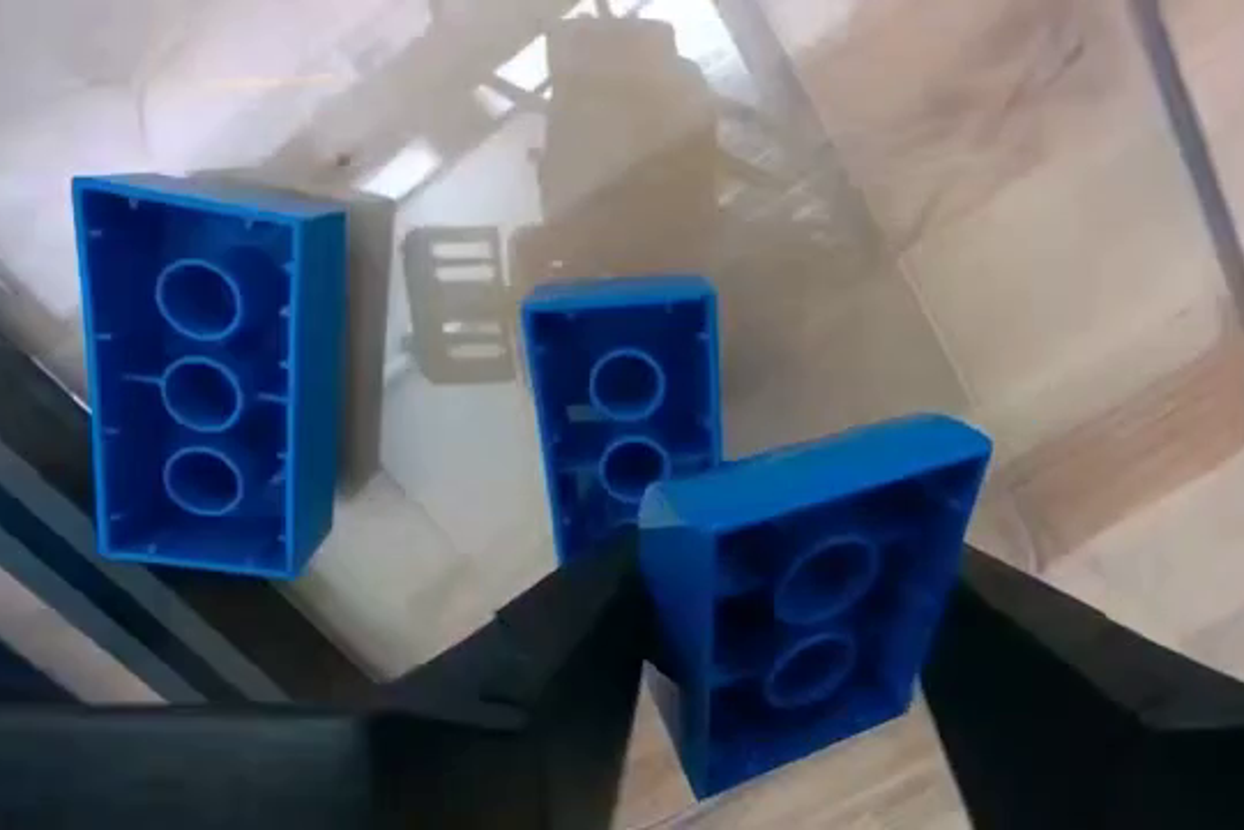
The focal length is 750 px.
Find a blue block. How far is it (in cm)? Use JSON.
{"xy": [620, 333], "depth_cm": 12.1}
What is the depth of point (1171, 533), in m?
0.182
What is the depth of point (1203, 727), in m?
0.049
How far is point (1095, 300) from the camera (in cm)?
15.6
